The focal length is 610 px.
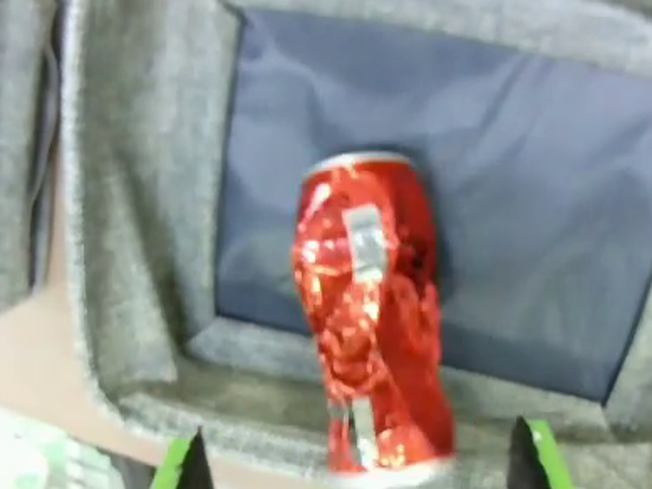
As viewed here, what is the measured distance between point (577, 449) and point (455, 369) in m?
0.073

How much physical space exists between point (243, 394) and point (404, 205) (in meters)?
0.128

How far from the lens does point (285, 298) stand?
307 mm

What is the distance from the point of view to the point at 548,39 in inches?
9.46

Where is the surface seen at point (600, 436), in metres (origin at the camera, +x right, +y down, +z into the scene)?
(0.139, 0.094, 0.279)

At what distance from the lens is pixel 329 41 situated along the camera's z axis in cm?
26.3

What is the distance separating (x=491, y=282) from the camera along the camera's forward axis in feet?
0.925

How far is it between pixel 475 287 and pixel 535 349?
0.045 m

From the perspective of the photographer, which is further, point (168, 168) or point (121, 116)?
point (168, 168)

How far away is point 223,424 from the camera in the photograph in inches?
10.41

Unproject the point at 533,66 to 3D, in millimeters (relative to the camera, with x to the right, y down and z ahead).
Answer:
(88, -77, 247)

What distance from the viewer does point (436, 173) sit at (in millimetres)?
272

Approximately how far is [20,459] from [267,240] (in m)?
0.449

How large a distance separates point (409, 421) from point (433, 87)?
0.462ft

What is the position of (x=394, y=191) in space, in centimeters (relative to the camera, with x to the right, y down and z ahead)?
(2.6, -2.0, 23.4)

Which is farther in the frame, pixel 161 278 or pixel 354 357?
pixel 161 278

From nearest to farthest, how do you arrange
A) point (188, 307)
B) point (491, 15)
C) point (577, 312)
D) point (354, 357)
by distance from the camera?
point (354, 357)
point (491, 15)
point (577, 312)
point (188, 307)

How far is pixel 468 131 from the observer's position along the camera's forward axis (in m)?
0.263

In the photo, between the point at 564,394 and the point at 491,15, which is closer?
the point at 491,15

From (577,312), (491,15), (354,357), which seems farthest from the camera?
(577,312)

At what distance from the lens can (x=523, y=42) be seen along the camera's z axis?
0.244m

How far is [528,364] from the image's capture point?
0.290 metres

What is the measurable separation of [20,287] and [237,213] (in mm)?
137
